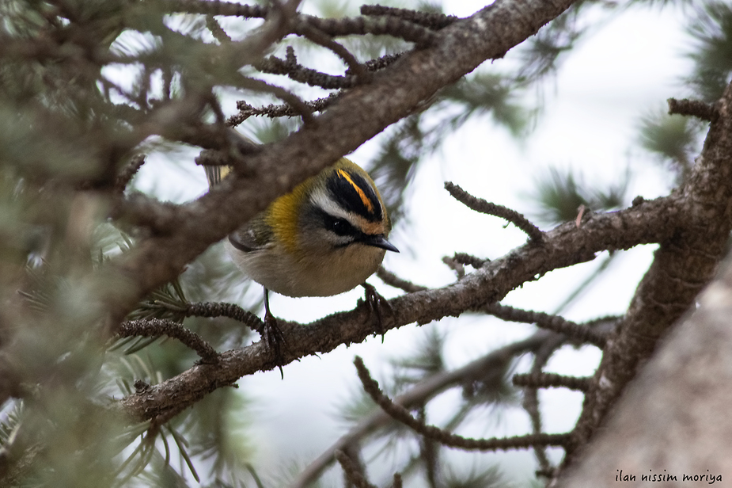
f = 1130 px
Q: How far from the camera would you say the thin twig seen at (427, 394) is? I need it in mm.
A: 317 millimeters.
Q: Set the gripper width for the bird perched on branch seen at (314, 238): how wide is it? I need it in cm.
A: 4.0 centimeters.
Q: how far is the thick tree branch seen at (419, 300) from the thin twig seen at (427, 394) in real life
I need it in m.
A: 0.060 meters.
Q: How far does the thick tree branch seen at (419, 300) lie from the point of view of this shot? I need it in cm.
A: 26.5 centimeters.
